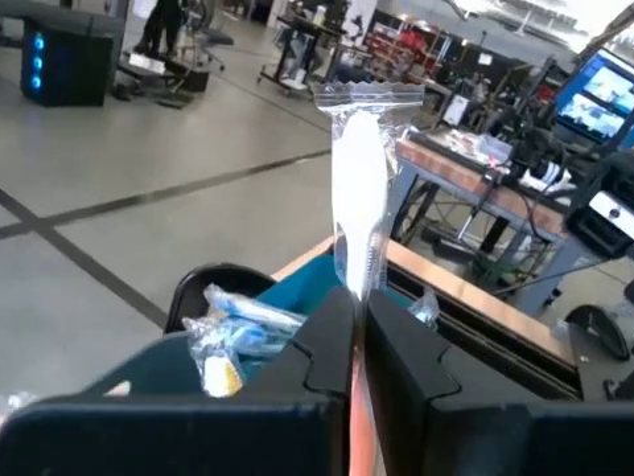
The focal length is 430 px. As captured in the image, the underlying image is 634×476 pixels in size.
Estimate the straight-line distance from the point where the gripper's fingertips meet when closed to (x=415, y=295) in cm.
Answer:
43.1

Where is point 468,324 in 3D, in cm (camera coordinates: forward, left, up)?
(50.7, -18.0, -10.3)

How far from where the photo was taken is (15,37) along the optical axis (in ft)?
9.749

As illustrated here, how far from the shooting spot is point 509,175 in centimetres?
141.3

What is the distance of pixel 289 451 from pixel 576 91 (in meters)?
2.831

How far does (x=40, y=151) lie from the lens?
89.02 inches

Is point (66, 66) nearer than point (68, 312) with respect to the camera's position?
No

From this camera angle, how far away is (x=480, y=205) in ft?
4.532

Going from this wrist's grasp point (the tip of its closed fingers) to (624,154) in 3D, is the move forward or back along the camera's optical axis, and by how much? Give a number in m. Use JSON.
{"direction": "forward", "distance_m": 0.136}

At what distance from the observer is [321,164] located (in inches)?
148.34

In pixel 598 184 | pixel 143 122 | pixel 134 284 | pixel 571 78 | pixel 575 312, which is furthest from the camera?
pixel 143 122

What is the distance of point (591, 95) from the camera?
2318 mm

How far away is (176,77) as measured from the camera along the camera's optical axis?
3.945 meters

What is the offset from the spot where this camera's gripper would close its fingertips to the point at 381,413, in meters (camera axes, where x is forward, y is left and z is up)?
(-0.027, -0.002, -0.014)

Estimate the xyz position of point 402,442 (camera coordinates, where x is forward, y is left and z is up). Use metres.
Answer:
(0.070, -0.014, -0.034)

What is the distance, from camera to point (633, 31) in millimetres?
3984

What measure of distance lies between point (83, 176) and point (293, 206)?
1.216 metres

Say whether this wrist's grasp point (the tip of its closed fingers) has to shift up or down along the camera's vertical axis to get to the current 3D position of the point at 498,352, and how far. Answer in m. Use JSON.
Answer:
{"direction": "down", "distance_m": 0.106}

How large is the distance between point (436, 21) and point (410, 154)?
3.856m

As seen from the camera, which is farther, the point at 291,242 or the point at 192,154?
the point at 192,154

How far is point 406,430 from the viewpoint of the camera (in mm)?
67

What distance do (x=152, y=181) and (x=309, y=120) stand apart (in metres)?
2.879

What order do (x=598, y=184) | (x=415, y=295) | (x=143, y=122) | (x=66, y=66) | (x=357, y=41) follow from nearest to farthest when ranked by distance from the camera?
(x=598, y=184), (x=415, y=295), (x=66, y=66), (x=143, y=122), (x=357, y=41)

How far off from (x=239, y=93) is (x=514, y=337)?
485.5cm

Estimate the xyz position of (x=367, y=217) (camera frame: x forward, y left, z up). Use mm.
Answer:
(103, -12, 5)

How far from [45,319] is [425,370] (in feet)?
5.238

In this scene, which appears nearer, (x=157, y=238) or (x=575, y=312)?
(x=575, y=312)
